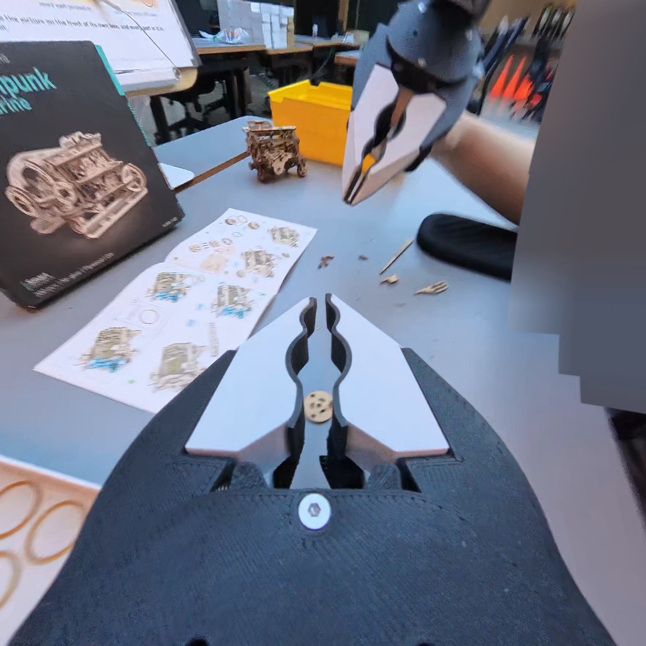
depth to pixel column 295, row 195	47.0 cm.
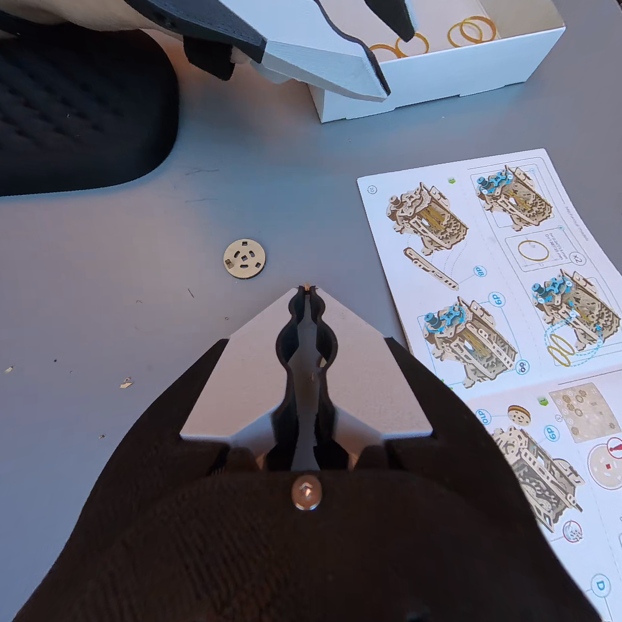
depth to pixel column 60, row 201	17.0 cm.
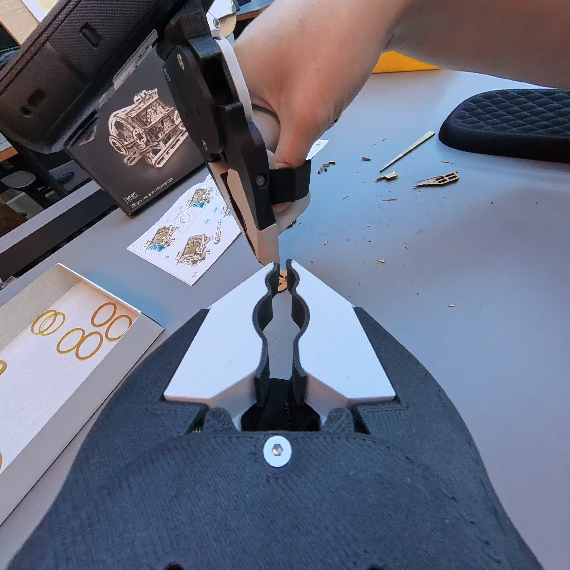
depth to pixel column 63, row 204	45.6 cm.
